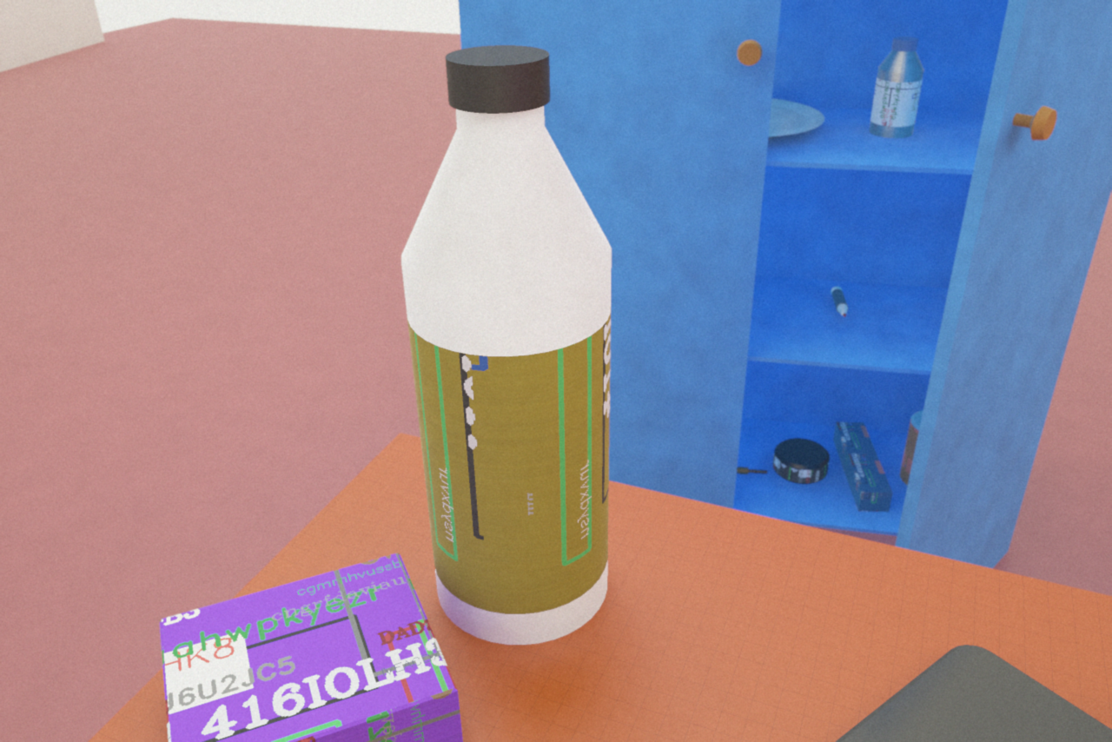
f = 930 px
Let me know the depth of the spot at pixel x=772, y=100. 1.31 metres
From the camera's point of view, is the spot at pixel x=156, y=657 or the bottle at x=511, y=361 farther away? the spot at pixel x=156, y=657
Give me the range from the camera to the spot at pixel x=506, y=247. 0.27 metres
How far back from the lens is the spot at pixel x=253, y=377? 1.78 metres
